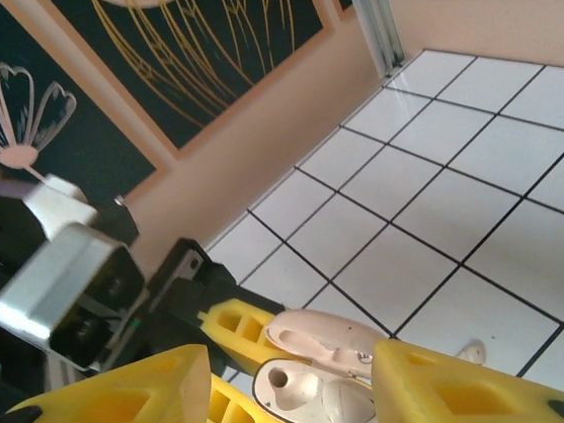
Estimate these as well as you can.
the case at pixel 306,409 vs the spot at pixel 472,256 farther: The spot at pixel 472,256
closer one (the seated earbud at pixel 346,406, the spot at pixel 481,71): The seated earbud at pixel 346,406
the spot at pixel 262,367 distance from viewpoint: 6 in
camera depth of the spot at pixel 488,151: 19 in
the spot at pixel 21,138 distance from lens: 19 in
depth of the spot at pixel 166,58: 21 in
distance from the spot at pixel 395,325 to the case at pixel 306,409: 11 in
